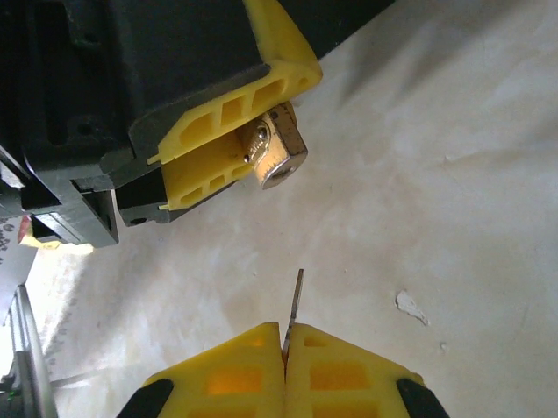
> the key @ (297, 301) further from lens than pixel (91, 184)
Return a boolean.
True
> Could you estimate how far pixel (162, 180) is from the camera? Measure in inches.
4.6 inches.
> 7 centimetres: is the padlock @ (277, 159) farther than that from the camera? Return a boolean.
True
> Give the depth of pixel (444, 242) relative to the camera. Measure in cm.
10.0 centimetres.
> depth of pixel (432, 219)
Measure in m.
0.104 metres.
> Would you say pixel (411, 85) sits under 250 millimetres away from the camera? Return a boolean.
True
